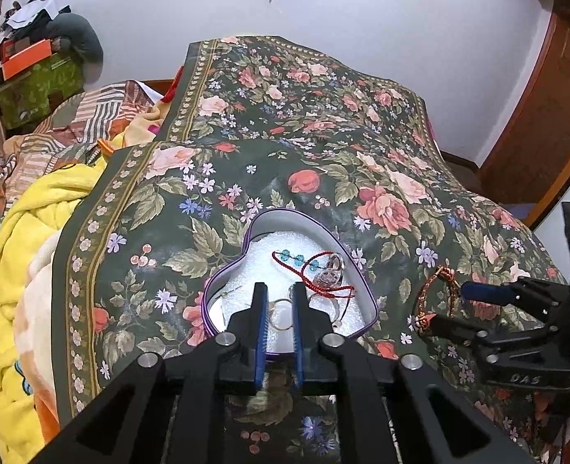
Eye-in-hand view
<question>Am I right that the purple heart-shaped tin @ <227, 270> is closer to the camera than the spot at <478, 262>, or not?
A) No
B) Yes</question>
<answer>B) Yes</answer>
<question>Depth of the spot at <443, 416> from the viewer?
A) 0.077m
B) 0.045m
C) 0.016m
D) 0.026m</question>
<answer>B) 0.045m</answer>
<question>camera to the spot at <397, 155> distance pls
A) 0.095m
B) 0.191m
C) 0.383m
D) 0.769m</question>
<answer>C) 0.383m</answer>
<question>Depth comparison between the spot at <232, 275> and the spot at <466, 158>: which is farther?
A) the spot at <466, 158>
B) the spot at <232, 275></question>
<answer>A) the spot at <466, 158></answer>
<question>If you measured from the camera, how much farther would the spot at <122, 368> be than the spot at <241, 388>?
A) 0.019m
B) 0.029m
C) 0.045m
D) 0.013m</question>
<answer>C) 0.045m</answer>
